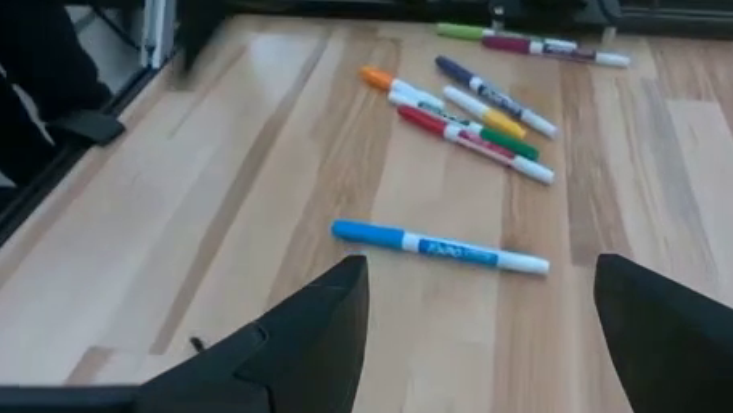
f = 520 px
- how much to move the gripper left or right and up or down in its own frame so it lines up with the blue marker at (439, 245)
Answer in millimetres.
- 6 millimetres to the left / 92 millimetres down
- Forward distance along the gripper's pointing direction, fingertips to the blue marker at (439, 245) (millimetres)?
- About 190 millimetres
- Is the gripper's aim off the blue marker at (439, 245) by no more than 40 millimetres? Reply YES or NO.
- NO
